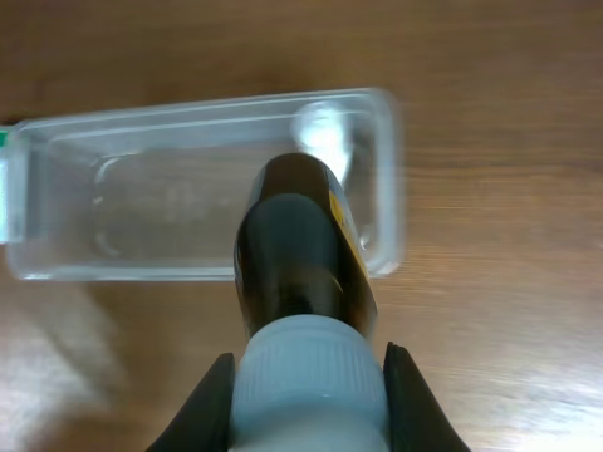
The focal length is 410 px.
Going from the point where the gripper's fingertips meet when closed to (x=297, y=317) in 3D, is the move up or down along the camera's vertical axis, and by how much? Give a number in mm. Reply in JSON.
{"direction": "up", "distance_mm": 17}

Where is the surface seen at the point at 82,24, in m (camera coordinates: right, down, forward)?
(-0.243, -0.223, 0.437)

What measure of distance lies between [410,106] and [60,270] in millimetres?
397

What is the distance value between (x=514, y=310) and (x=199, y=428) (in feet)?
1.197

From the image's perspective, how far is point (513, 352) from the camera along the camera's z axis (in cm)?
36.4

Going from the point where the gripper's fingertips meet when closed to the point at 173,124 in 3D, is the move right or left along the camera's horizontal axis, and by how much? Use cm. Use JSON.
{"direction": "left", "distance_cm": 10.5}

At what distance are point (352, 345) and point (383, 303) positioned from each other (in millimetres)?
316

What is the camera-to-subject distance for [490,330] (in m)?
0.367

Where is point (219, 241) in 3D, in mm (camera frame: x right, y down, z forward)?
(-83, 16, 407)

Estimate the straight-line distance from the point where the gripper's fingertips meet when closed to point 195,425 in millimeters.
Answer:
33

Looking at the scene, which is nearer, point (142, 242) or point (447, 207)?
point (447, 207)

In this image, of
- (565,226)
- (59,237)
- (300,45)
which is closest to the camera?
(565,226)

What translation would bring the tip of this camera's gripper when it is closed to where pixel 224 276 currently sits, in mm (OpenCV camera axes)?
(-74, 16, 311)

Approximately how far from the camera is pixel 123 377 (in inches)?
16.64

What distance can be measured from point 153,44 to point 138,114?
0.459ft

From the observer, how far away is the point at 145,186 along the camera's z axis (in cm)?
42.1

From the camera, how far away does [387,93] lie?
0.383 m

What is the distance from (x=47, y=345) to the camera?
43.8cm

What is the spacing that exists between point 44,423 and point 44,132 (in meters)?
0.322

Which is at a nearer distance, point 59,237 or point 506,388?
point 506,388

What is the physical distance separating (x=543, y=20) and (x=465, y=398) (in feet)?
1.122

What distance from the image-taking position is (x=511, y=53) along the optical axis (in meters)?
0.367

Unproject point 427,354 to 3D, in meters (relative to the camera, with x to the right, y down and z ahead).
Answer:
(0.114, 0.117, 0.375)

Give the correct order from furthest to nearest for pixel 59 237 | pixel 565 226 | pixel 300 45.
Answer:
pixel 59 237 → pixel 300 45 → pixel 565 226

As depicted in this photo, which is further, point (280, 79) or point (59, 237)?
point (59, 237)

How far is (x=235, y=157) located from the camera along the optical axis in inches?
15.94

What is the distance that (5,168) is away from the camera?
416 millimetres
